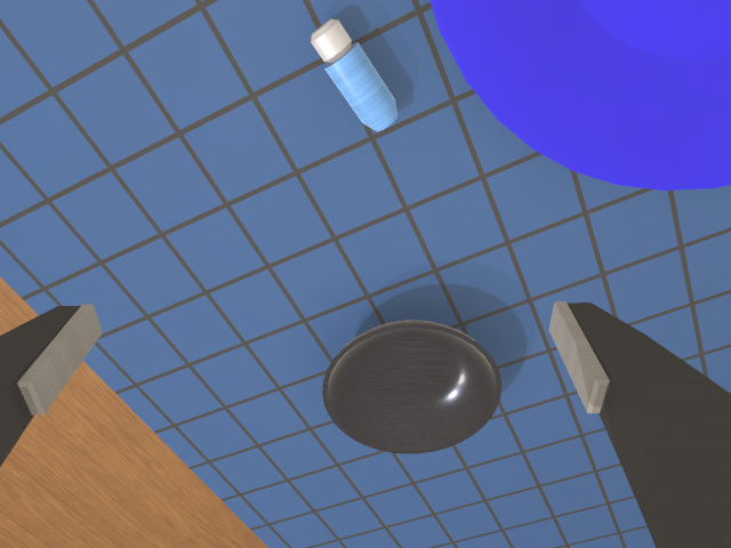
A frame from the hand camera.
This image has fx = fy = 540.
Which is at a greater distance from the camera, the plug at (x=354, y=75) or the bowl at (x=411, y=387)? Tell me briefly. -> Farther: the bowl
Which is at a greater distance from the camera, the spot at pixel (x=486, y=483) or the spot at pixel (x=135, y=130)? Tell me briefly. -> Farther: the spot at pixel (x=486, y=483)
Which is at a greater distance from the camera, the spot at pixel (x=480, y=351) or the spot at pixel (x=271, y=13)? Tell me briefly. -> Farther: the spot at pixel (x=480, y=351)
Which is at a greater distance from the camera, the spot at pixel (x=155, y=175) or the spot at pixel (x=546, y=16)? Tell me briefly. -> Farther: the spot at pixel (x=155, y=175)
